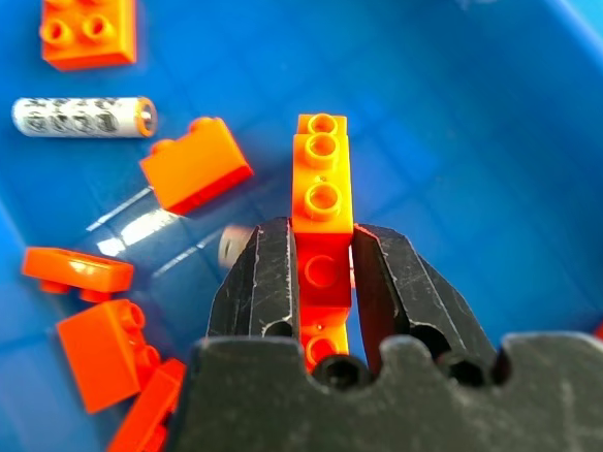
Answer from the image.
narrow orange brick position in the image - x=322, y=199
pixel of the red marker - Can't see any red marker
lens-to-point at x=44, y=210 distance - 14.5cm
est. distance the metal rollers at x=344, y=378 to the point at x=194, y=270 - Not found
